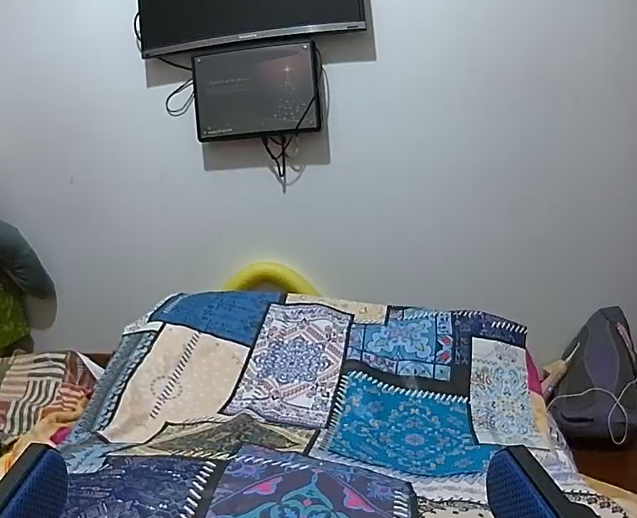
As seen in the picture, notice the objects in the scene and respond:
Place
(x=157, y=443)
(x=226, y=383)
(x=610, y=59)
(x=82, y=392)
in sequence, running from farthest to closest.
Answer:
(x=610, y=59), (x=82, y=392), (x=226, y=383), (x=157, y=443)

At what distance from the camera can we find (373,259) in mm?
1634

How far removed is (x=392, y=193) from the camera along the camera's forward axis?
62.05 inches

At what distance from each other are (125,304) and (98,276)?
152 mm

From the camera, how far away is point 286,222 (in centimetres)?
163.7

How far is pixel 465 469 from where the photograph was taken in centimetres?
59.8

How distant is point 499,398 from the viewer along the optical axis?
79.4cm

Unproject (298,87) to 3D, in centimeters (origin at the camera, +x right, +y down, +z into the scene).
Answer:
(-5.4, -52.3, 145.7)

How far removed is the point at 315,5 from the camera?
1.40m

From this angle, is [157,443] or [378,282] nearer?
[157,443]

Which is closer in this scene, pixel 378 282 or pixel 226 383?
pixel 226 383

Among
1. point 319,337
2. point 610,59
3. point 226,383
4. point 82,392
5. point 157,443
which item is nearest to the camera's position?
point 157,443

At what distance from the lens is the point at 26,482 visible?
0.08m

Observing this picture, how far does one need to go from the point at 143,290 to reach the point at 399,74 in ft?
3.79

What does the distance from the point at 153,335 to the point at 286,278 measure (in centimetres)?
84.3

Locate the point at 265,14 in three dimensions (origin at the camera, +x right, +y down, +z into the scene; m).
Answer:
(-0.147, -0.765, 1.419)

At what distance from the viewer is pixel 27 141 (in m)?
1.65

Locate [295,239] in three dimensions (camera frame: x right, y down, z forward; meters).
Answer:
(-0.074, -0.063, 1.645)

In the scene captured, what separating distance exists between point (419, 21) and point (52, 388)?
148.7 cm

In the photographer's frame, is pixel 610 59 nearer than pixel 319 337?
No

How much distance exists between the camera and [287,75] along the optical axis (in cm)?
145.3

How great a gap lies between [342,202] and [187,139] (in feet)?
1.82

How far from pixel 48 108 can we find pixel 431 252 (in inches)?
57.71
